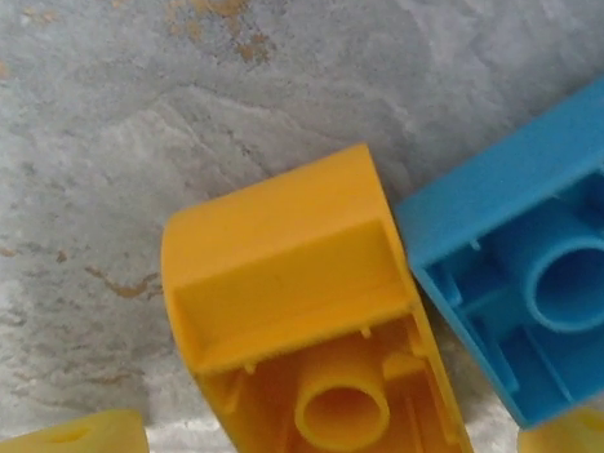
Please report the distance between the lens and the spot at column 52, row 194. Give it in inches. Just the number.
3.3
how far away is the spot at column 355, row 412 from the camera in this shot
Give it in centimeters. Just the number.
7.3
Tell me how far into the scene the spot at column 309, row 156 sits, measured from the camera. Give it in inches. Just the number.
3.1
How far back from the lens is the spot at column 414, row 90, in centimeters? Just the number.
7.4
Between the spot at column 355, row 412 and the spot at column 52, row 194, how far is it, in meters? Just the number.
0.059
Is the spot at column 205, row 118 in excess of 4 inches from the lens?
No
